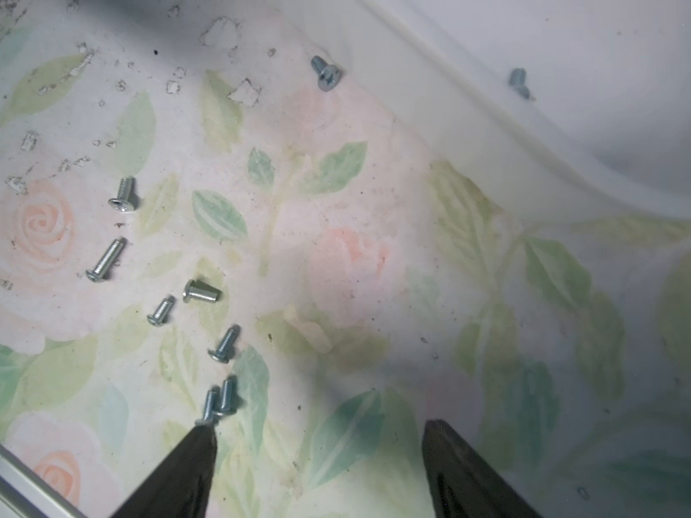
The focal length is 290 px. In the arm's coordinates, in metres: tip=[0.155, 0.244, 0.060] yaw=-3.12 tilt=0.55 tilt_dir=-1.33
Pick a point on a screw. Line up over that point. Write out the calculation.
Screw: at (96, 274)
Spot straight below the gripper: (324, 382)
Offset right in the image ≈ -0.123 m
Offset up in the image ≈ 0.050 m
Image right, in the arm's axes = (cos(yaw), sin(yaw)) = (cos(-3.12), sin(-3.12)) = (-1.000, -0.022)
Image up, in the arm's axes = (-sin(yaw), cos(yaw)) = (0.022, -1.000)
Move = offset right · image right + offset up · image up = -0.123 · (-1.000, -0.022) + 0.050 · (0.022, -1.000) = (0.124, -0.047) m
Target = tip + move = (0.155, 0.244) + (0.124, -0.047) = (0.279, 0.197) m
Length of the move = √(0.124² + (-0.047)²) = 0.133 m
Already lined up (within 0.02 m)? 0.133 ≥ 0.02, so no
